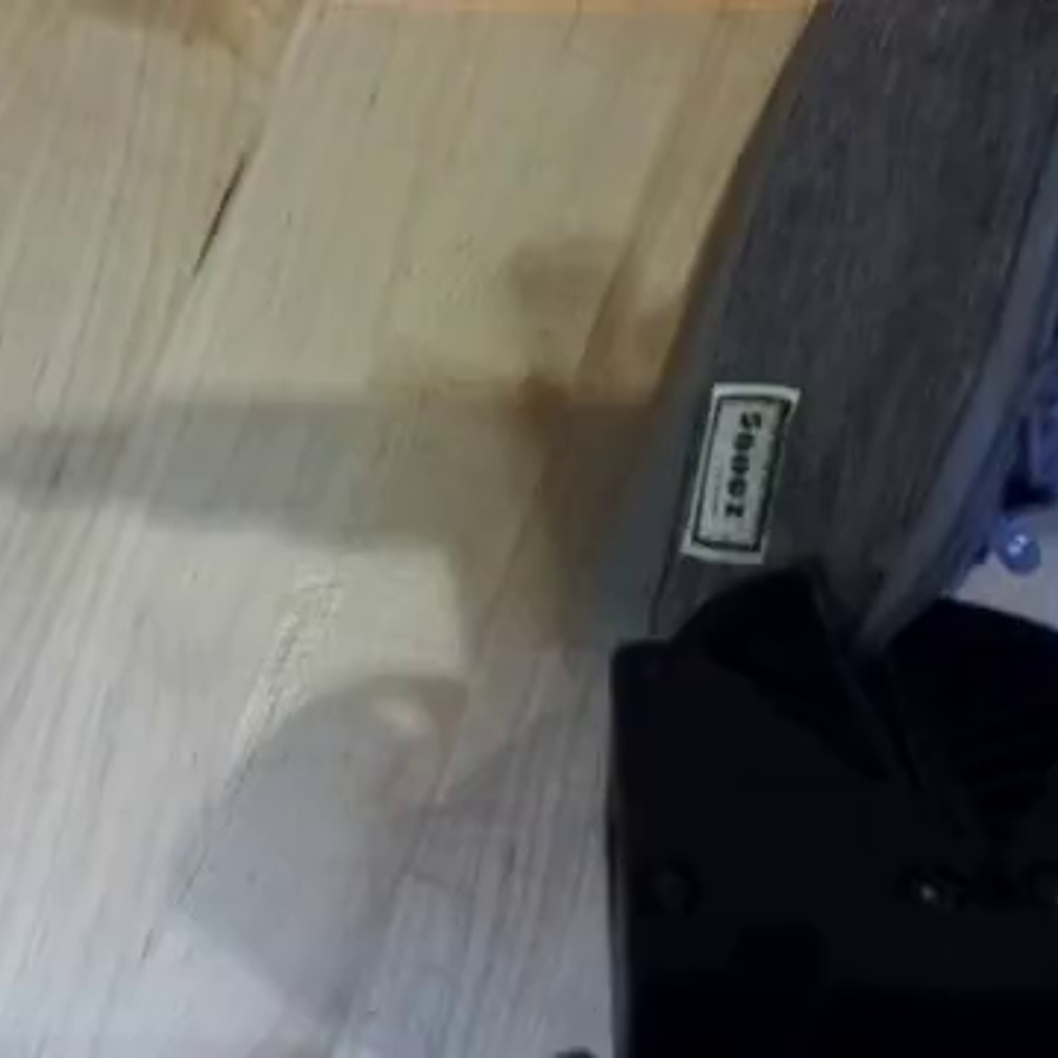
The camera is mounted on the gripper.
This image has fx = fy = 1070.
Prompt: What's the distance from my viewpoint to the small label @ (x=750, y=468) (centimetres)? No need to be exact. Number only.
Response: 20

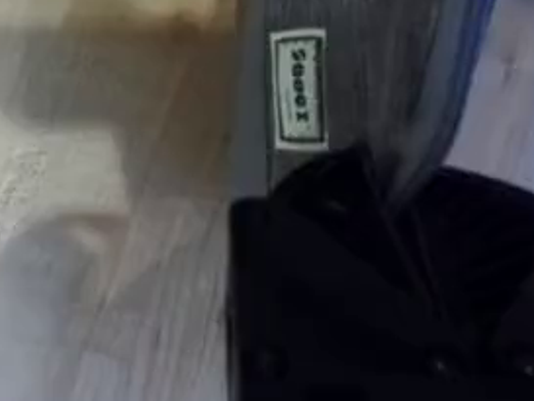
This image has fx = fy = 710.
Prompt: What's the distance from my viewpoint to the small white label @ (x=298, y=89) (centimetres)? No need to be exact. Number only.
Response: 21

